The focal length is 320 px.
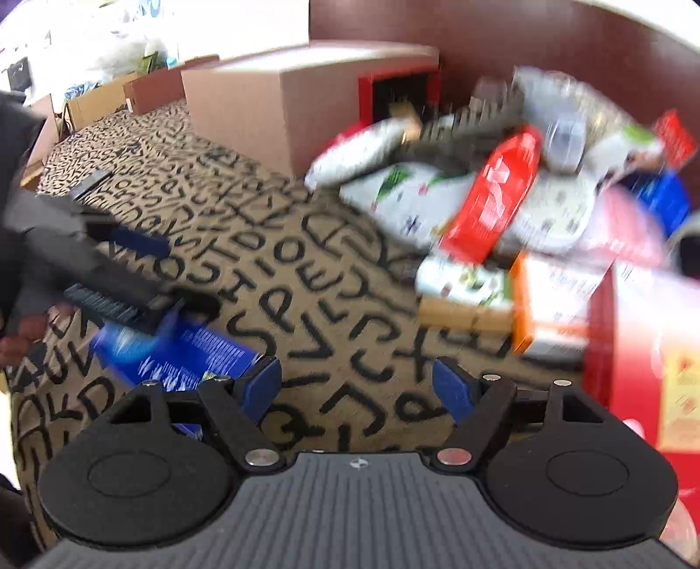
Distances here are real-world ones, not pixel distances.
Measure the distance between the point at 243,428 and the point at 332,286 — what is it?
0.164 m

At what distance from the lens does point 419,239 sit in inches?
8.90

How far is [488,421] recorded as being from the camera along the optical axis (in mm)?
68

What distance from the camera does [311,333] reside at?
19.7 centimetres

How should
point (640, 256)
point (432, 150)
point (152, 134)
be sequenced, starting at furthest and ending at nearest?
point (152, 134)
point (432, 150)
point (640, 256)

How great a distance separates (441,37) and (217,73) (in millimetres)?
308

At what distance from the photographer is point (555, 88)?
211 mm

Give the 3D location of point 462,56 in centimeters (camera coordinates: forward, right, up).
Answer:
(35.9, 14.2, 31.3)

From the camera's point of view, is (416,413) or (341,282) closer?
(416,413)

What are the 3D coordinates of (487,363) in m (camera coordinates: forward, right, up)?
(0.177, 0.074, -0.047)

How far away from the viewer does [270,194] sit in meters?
0.312

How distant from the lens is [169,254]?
0.250 metres

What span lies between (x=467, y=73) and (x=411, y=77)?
0.329 ft

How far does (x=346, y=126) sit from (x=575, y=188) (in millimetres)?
244

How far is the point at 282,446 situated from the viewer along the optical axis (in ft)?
0.477

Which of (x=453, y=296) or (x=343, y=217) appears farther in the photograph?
(x=343, y=217)

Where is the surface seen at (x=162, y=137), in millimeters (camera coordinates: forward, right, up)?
(500, -379, 278)

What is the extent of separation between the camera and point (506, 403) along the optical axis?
0.076 m

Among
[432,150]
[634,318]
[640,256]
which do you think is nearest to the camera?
[634,318]

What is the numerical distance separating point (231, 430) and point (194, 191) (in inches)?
13.30

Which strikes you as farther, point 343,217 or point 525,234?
point 343,217

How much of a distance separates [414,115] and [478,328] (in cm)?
22.4

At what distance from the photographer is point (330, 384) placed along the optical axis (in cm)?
17.2
